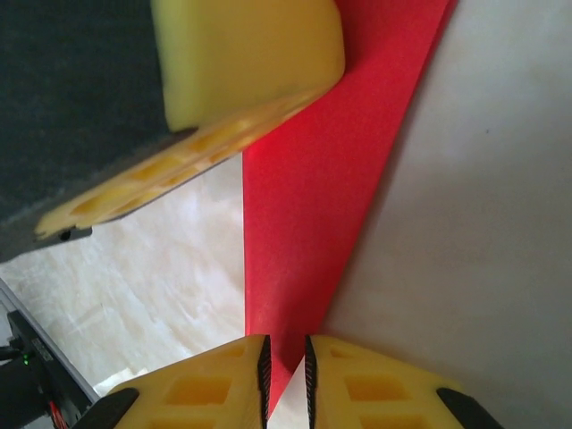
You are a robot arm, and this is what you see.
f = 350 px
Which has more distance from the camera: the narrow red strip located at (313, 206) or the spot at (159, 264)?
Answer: The spot at (159, 264) is the more distant one.
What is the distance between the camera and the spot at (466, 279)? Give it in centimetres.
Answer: Approximately 6.8 centimetres.
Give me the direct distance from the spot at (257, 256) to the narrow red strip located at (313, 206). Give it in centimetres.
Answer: ~2.6 centimetres
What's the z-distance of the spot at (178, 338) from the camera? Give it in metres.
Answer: 0.153 metres or so.
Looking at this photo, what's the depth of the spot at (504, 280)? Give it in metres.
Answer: About 0.063 metres.
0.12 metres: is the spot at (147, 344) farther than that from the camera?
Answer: yes
